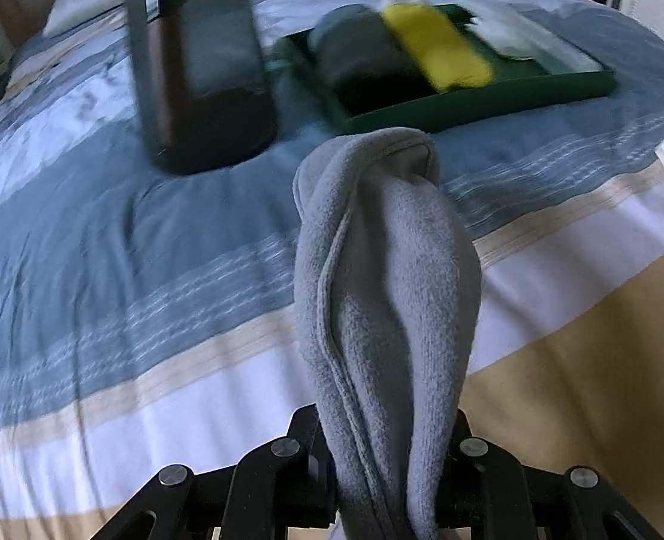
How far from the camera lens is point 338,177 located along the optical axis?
0.099 m

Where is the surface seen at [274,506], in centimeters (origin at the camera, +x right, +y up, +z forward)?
(-1.3, -4.5, 6.2)

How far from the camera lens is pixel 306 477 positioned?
7.5cm

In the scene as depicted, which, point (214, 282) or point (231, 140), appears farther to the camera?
point (231, 140)

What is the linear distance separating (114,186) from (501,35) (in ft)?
1.293

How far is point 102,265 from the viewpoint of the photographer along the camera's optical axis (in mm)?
230

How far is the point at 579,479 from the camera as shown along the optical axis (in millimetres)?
57

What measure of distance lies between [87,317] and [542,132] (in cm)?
34.4

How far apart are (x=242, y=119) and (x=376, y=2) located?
356 millimetres

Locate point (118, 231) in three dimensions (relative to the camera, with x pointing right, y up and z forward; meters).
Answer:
(-0.160, 0.030, 0.245)

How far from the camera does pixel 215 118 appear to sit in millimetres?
245

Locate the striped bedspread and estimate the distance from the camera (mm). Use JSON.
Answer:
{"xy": [73, 252], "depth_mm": 244}

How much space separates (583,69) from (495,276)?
0.239 metres

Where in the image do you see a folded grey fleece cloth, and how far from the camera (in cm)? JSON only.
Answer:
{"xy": [385, 287], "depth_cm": 9.0}

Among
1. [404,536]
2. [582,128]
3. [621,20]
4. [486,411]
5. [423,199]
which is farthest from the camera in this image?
[621,20]

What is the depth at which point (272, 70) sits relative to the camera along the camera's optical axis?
0.332 m

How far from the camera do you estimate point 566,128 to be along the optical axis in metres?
0.228

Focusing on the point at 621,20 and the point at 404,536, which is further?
the point at 621,20

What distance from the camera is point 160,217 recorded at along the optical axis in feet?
0.800
